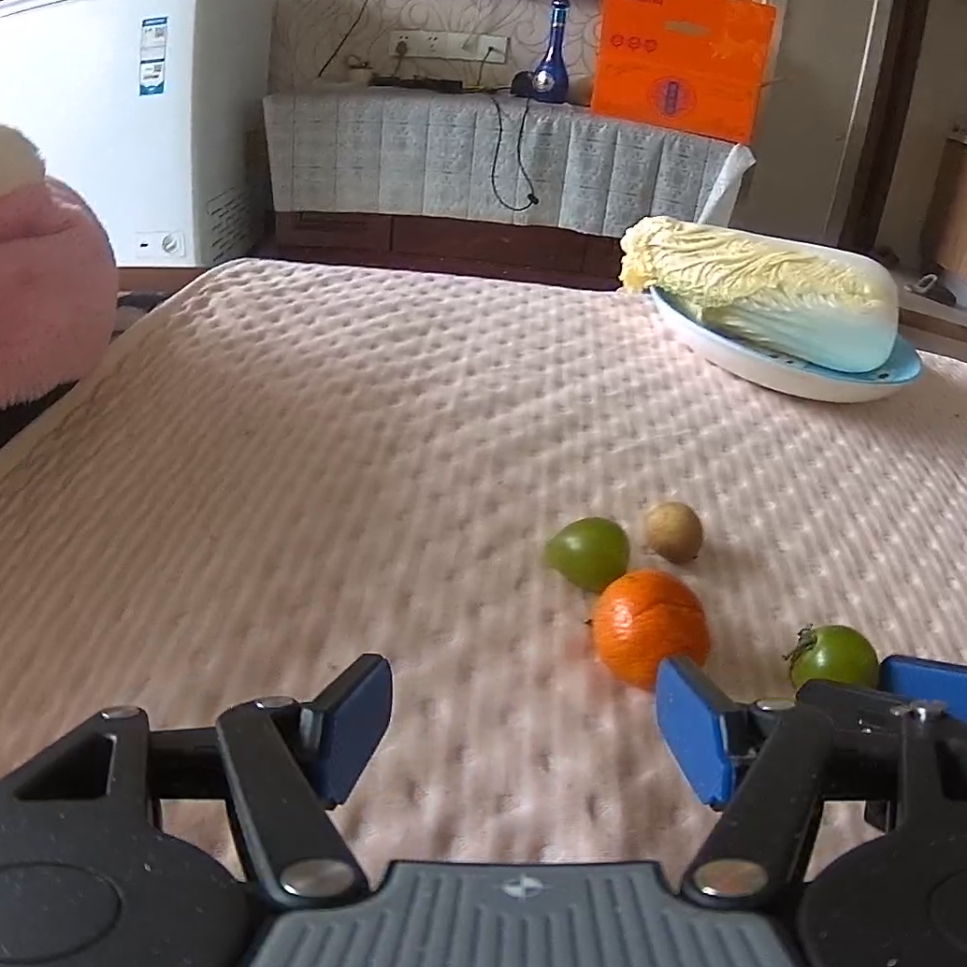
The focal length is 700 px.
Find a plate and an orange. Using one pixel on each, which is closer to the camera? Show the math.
Plate: pixel (758, 366), depth: about 39.6 cm
Orange: pixel (644, 619), depth: about 20.9 cm
Compare the depths: 20.9 < 39.6
Closer: orange
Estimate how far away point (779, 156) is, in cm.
184.8
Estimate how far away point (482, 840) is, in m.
0.171
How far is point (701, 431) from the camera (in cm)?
36.6
